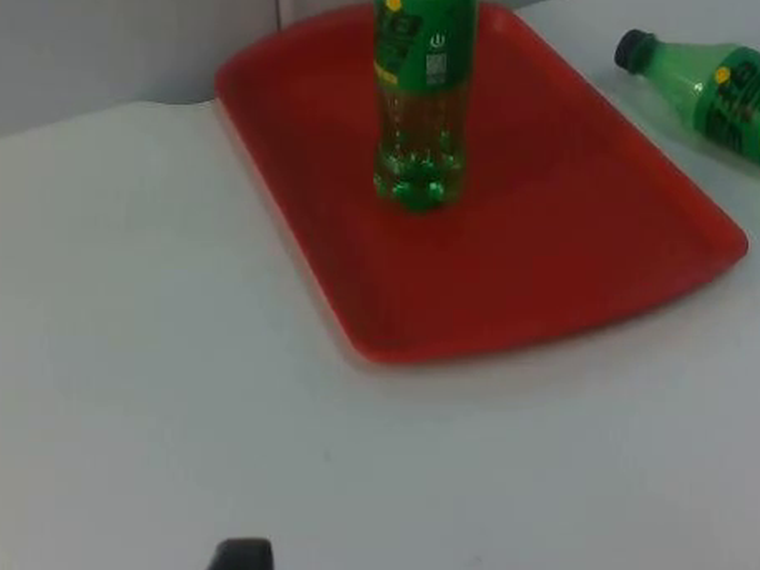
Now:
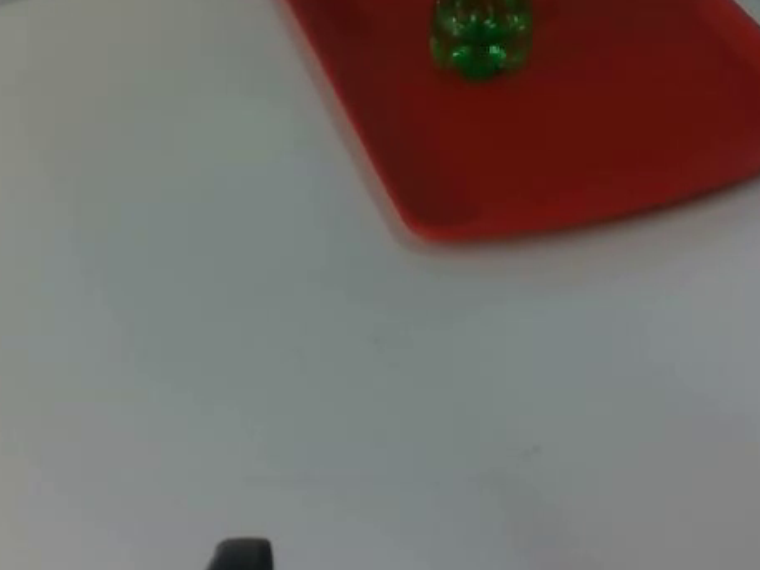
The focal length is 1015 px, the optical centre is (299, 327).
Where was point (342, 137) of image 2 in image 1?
[295, 266]
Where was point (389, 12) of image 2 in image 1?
[336, 150]
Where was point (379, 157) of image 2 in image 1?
[329, 285]
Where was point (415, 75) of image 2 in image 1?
[362, 209]
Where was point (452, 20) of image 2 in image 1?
[393, 160]
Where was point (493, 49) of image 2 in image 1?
[432, 185]
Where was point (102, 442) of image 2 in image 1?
[67, 563]
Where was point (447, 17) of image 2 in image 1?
[388, 157]
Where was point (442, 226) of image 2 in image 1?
[388, 350]
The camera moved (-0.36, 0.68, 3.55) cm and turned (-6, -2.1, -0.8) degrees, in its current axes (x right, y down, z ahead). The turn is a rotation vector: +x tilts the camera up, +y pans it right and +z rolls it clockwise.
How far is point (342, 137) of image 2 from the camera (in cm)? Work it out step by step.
In image 1: (295, 266)
Lens distortion: small
Without the rotation = (295, 266) rotated by (6, 2.1, 0.8) degrees = (334, 158)
Shift in y = 158 − 137 = 21 px
Pixels from centre = 158 − 327 = -169 px
Depth = (focal length × move down − pixels from centre × move ahead) / shift = (1015 × 0.68 − (-169) × 3.55) / 21 = (690.2 − (-599.95)) / 21 = 1290.15 / 21 = 61.4 cm
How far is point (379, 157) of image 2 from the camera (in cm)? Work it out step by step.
In image 1: (329, 285)
Lens distortion: small
Without the rotation = (329, 285) rotated by (6, 2.1, 0.8) degrees = (368, 178)
Shift in y = 178 − 157 = 21 px
Pixels from centre = 178 − 327 = -149 px
Depth = (focal length × move down − pixels from centre × move ahead) / shift = (1015 × 0.68 − (-149) × 3.55) / 21 = (690.2 − (-528.95)) / 21 = 1219.15 / 21 = 58.1 cm
